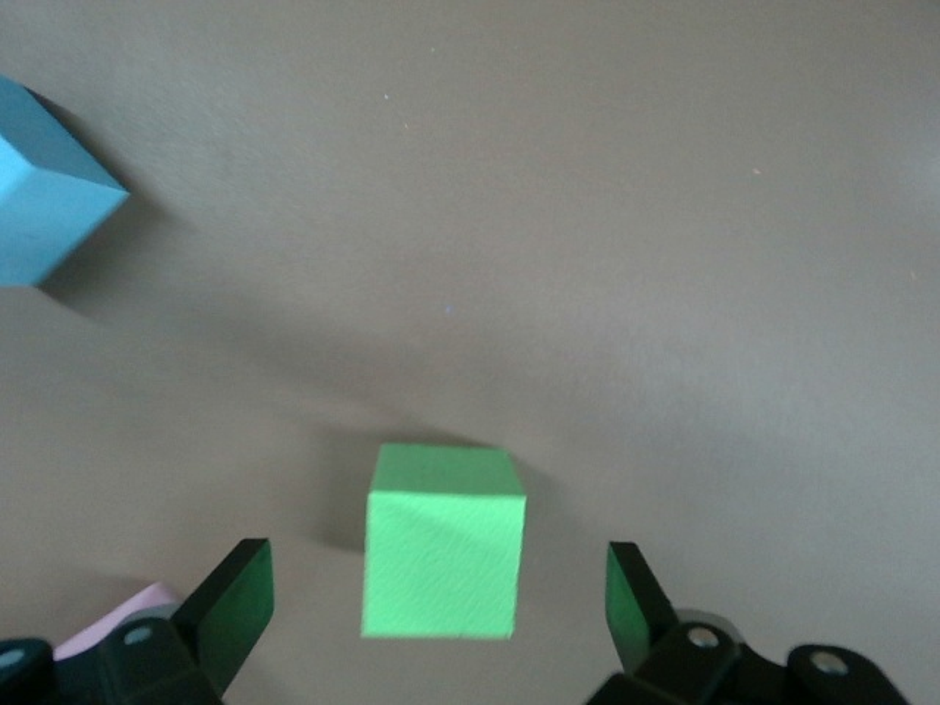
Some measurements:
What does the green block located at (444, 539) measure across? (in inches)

Probably around 2.4 inches.

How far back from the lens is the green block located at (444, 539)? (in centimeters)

That's 21.8 centimeters.

